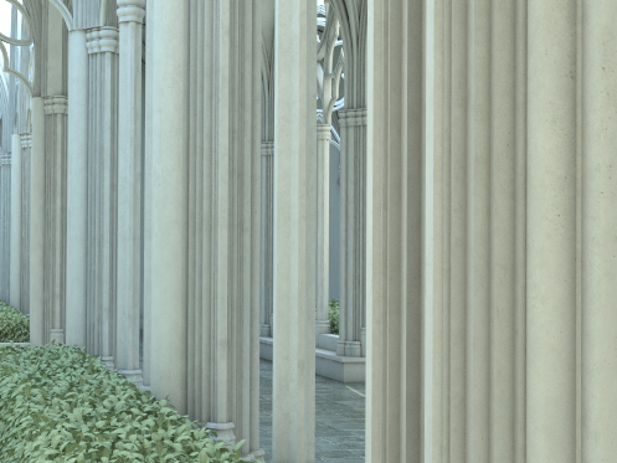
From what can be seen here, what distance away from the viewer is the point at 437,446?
114 inches

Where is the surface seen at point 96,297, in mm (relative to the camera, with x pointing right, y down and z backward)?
(-2100, 652, -10754)

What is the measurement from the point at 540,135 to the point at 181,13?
4.08 m

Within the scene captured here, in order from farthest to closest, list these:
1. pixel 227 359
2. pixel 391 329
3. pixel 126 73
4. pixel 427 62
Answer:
1. pixel 126 73
2. pixel 227 359
3. pixel 391 329
4. pixel 427 62

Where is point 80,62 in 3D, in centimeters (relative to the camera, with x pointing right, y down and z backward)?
(-229, -170, -1090)

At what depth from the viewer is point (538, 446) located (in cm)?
279

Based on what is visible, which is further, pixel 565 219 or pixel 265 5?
pixel 265 5

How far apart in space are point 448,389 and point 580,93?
2.66 feet

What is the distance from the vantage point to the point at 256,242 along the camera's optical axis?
673cm

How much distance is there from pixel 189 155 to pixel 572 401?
405 cm

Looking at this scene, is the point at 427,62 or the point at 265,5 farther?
the point at 265,5

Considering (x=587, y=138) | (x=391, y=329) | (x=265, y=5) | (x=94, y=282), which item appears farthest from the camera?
(x=265, y=5)

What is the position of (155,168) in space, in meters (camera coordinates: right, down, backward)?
(-0.91, -0.38, -6.55)

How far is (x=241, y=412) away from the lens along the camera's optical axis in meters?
6.56

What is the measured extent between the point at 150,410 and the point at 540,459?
3.53 m

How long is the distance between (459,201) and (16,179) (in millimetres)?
17662

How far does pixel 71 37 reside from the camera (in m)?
10.9

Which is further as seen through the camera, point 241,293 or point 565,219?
point 241,293

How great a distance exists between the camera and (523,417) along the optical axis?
2.83 meters

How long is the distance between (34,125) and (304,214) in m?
11.0

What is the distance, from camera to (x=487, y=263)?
2.87 meters

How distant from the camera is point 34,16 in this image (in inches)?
606

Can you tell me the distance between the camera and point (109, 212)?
35.3 feet
